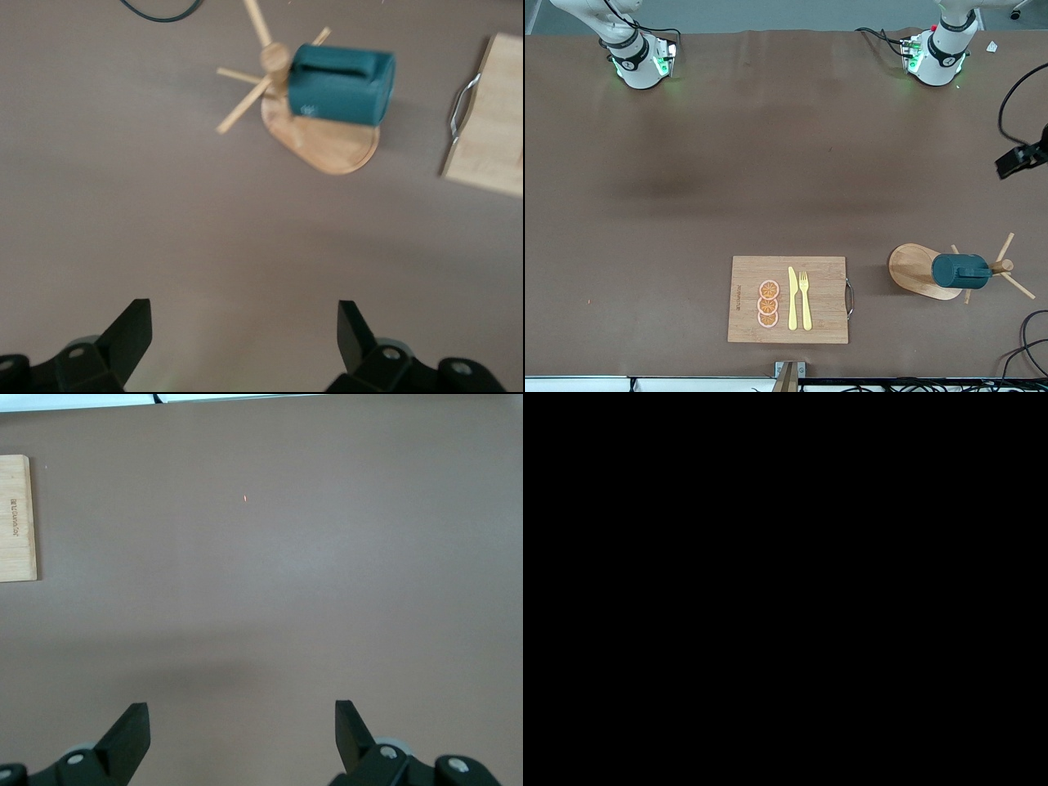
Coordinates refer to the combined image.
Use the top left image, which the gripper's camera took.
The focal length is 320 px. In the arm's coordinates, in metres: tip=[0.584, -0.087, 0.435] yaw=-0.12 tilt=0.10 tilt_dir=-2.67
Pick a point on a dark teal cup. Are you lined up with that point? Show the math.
Dark teal cup: pixel (343, 84)
Where the gripper would land: (277, 199)
Gap right in the image ≈ 0.078 m
Gap up in the image ≈ 0.152 m
Image right, in the arm's axes = (cos(yaw), sin(yaw)) = (cos(-0.12), sin(-0.12)) = (0.993, -0.120)
Image up, in the arm's axes = (-sin(yaw), cos(yaw)) = (0.120, 0.993)
Move = gap right · image right + gap up · image up = 0.078 · (0.993, -0.120) + 0.152 · (0.120, 0.993) = (0.096, 0.142) m
New position = tip + move = (0.584, -0.087) + (0.096, 0.142) = (0.680, 0.055) m
Length of the move = √(0.096² + 0.142²) = 0.171 m
Lined up (within 0.02 m)? 0.171 ≥ 0.02, so no
